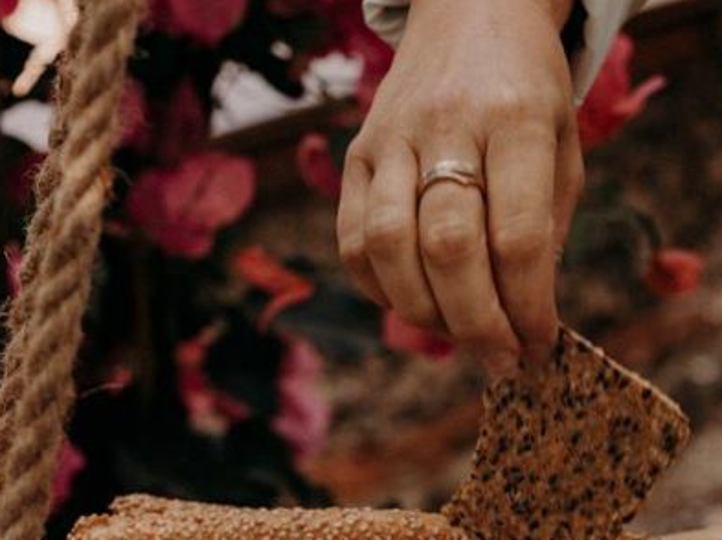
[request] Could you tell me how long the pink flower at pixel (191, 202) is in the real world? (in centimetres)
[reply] About 5.9 centimetres.
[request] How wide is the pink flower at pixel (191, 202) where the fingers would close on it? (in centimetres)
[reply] Best guess: 4.1 centimetres.
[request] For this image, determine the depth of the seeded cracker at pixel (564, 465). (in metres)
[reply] The seeded cracker at pixel (564, 465) sits about 1.114 metres away.
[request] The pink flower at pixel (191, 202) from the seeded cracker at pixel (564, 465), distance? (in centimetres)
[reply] The distance is about 42.5 centimetres.
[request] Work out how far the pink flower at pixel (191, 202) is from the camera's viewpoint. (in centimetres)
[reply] Close to 148.6 centimetres.
